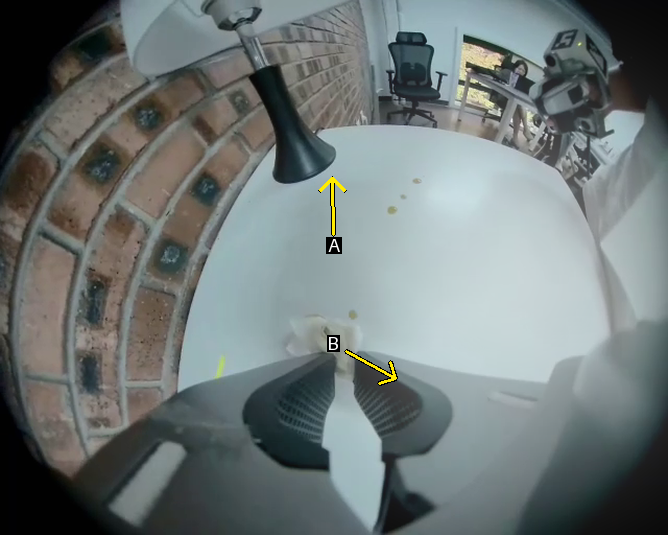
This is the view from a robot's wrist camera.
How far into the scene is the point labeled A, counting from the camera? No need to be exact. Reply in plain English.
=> Depth: 18 cm.
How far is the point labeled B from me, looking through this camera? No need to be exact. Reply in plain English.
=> 5 cm.
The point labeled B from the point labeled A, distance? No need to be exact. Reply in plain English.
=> ~21 cm
